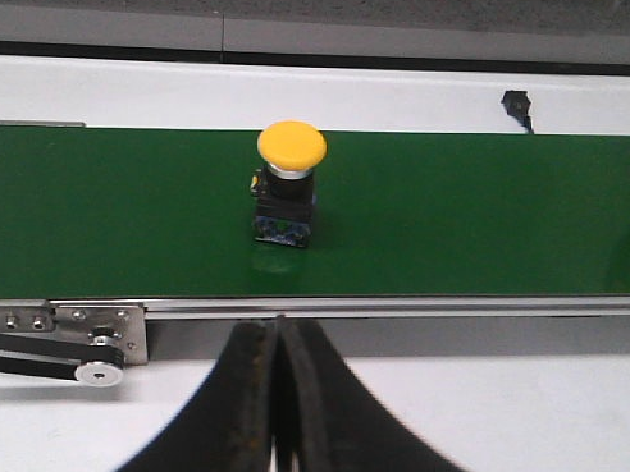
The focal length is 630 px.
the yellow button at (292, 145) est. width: 4 cm.
